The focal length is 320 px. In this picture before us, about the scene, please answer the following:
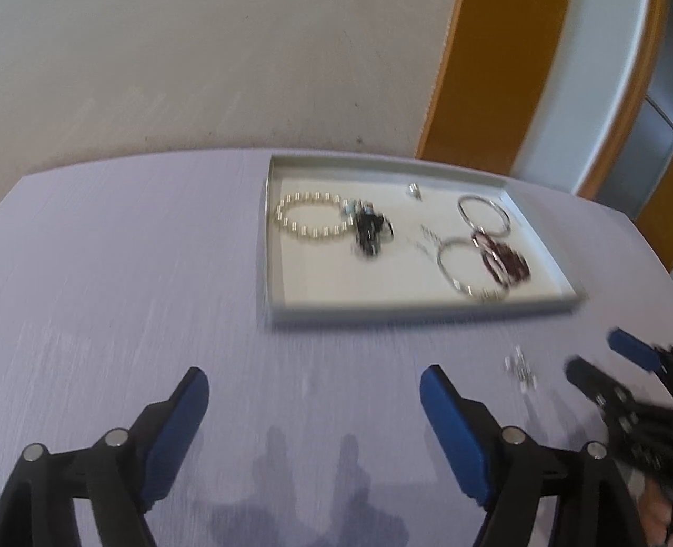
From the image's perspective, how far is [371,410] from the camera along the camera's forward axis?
17.8 cm

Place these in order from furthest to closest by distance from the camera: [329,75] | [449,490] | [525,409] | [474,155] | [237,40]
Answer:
[474,155], [329,75], [237,40], [525,409], [449,490]

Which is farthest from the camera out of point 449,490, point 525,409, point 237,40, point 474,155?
point 474,155

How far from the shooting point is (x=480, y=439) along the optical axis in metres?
0.07

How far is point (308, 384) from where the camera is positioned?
0.18 metres

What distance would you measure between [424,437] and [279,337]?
4.41 inches

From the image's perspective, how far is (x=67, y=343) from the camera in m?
0.17

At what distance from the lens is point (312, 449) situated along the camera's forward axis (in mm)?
157

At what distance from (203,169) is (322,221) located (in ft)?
0.52

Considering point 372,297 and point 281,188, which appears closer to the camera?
point 372,297

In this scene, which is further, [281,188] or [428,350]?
[281,188]

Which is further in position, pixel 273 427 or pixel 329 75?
pixel 329 75

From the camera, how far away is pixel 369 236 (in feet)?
0.86

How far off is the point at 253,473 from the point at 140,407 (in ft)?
0.26

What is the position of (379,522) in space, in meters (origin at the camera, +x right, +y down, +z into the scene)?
(0.025, 0.131, 0.133)

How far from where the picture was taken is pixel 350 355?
0.20m

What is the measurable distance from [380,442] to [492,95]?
423 millimetres

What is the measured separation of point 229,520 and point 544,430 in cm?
21.4

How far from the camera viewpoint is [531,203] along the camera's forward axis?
1.310 ft

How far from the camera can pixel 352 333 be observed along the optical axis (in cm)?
21.3

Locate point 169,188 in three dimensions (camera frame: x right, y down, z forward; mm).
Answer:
(-173, -91, 297)

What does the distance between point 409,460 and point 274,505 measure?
0.08m

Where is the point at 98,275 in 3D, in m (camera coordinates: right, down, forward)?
(-0.192, -0.001, 0.210)
